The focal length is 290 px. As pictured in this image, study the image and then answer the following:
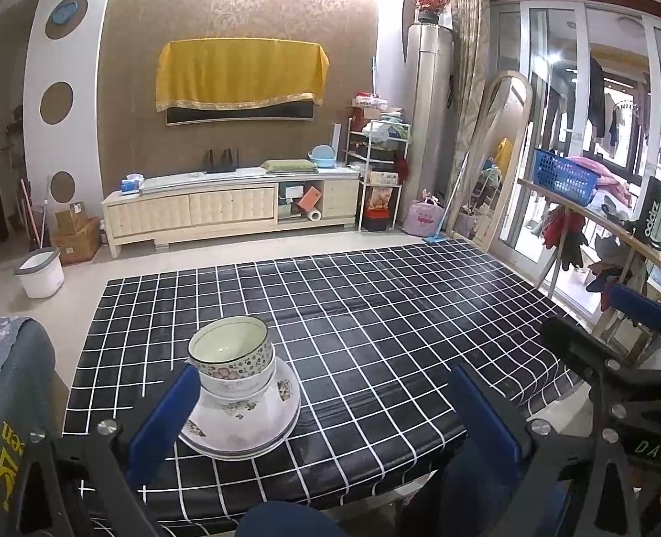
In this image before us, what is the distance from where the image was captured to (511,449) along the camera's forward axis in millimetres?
63

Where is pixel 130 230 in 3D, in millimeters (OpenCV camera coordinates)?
(-1240, -247, 1510)

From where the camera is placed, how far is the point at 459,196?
7.181ft

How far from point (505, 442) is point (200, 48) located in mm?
2168

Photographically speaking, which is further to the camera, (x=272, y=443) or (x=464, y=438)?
(x=464, y=438)

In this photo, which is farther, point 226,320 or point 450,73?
point 450,73

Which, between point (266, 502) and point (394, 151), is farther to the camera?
point (394, 151)

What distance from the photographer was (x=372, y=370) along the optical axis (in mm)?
462

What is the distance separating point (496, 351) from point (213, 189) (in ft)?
5.451

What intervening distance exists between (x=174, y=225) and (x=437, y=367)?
66.50 inches

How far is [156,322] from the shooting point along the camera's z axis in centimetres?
49.9

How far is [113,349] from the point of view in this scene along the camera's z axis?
1.366ft

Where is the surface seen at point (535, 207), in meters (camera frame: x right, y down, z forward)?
(1.577, -0.479, 1.825)

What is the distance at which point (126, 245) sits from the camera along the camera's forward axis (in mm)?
1658

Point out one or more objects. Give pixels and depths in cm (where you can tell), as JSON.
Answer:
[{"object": "white bucket", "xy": [39, 270]}, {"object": "black checked table", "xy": [365, 320], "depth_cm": 57.7}]

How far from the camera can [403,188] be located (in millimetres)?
2145

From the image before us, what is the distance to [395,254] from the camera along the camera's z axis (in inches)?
33.82

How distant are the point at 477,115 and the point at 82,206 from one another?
297.0 centimetres
